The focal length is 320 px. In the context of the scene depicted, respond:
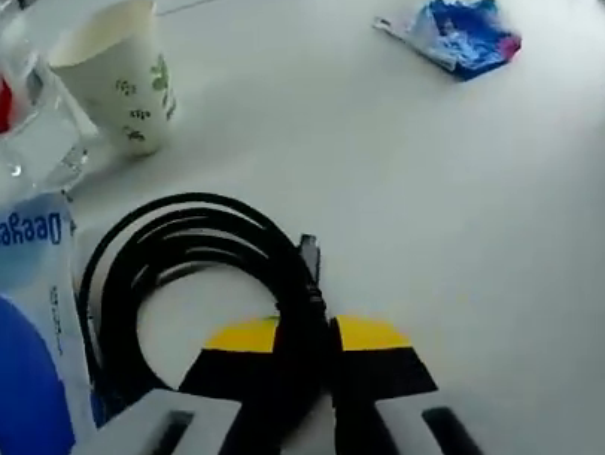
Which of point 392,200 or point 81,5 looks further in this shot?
point 81,5

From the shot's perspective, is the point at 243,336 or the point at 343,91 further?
the point at 343,91

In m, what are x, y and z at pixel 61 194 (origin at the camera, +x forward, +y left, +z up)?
(0.124, 0.122, 0.011)

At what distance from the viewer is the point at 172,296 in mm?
138

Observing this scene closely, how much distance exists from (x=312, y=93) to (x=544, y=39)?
342 mm

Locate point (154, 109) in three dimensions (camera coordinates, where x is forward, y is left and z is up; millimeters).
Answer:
(152, 84, 63)

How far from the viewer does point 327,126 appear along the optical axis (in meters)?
0.18

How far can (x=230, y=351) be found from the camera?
92mm

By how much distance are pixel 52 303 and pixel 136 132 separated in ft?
0.35

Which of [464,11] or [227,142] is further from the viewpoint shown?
[464,11]

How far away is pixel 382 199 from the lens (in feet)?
0.52

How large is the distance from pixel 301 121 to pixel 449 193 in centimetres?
9.8

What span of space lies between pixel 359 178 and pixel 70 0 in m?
0.70

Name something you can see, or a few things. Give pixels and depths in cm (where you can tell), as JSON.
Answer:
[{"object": "blue-and-white pouch", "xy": [15, 355]}, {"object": "paper cup", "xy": [119, 87], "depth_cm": 12.4}, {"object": "black cable coil", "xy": [194, 273]}, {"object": "water bottle", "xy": [0, 102]}, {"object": "blue snack packet", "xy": [455, 35], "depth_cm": 21.9}]

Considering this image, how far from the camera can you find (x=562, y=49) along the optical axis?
0.817ft

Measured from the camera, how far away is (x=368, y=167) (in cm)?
16.8

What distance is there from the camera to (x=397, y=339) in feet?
0.32

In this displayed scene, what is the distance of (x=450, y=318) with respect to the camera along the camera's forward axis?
0.424ft
